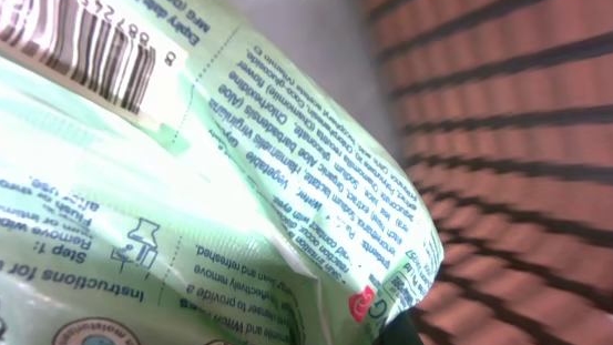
I'd like to know the distance between the point at (599, 8) and the point at (384, 29).
(A) 26.8cm
(B) 9.6cm
(C) 5.8cm
(D) 16.1cm
(D) 16.1cm
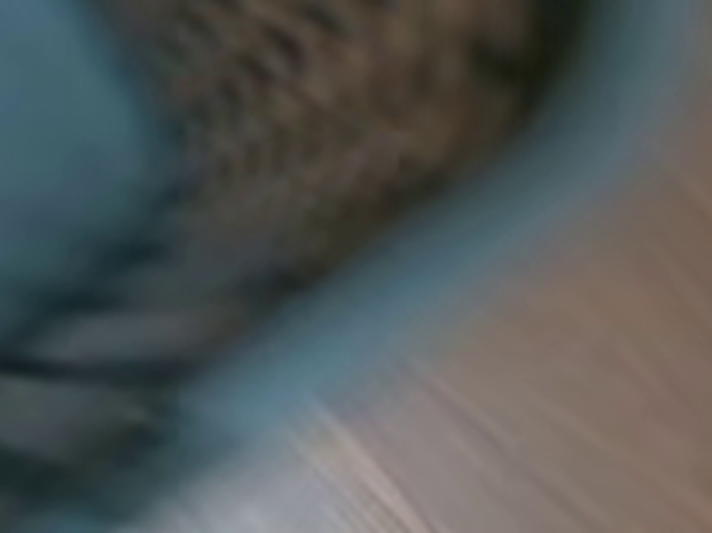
I'd like to know the distance between the point at (552, 98) and the point at (638, 187).
(A) 36.0cm
(B) 73.9cm
(A) 36.0cm
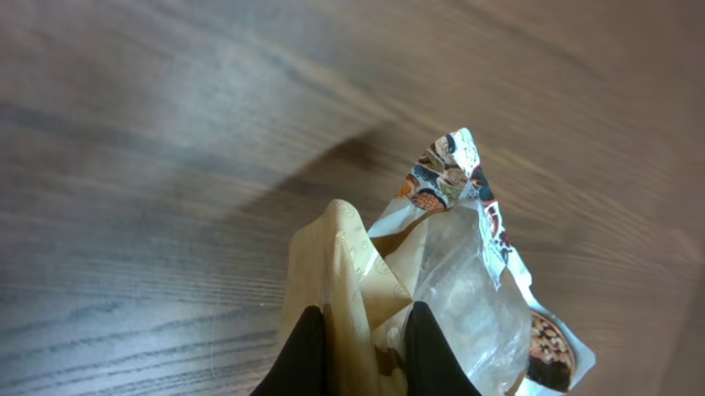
I'd like to know the distance between the point at (343, 239) and the point at (619, 32).
(A) 48.1cm
(B) 32.8cm
(A) 48.1cm
